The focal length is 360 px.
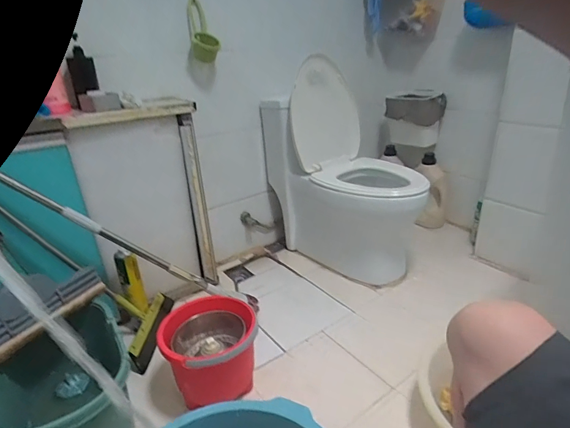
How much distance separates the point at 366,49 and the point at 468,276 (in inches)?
39.93

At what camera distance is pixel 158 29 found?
1.10 m

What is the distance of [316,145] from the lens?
1.63m

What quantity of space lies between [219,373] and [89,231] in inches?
20.82

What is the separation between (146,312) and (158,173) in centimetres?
44.9

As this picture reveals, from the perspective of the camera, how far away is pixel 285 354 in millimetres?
1091

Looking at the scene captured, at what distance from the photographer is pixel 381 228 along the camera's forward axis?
1221 mm

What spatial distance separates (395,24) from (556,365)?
1.13 metres

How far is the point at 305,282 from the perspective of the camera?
139.4 centimetres

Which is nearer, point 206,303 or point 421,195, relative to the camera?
point 206,303

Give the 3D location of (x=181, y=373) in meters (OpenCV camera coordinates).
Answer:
(-0.256, 0.394, 0.881)

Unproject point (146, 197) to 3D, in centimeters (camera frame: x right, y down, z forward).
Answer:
(-44.2, -5.3, 114.8)

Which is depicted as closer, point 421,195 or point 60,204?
point 60,204

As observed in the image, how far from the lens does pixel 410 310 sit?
1.25 meters

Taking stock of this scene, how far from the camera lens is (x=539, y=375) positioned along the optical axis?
16.64 inches

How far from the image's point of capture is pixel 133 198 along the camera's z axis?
44.58 inches

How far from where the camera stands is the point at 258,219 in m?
1.52

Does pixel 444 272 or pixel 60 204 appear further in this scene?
pixel 444 272

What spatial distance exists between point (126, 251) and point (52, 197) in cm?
24.9

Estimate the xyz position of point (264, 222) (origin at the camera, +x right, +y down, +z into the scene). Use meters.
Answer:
(-0.086, 0.036, 1.540)

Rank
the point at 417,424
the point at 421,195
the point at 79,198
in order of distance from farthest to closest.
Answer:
1. the point at 421,195
2. the point at 79,198
3. the point at 417,424

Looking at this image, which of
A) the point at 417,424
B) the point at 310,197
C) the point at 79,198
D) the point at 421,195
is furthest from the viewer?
the point at 310,197

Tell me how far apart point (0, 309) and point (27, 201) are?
258mm
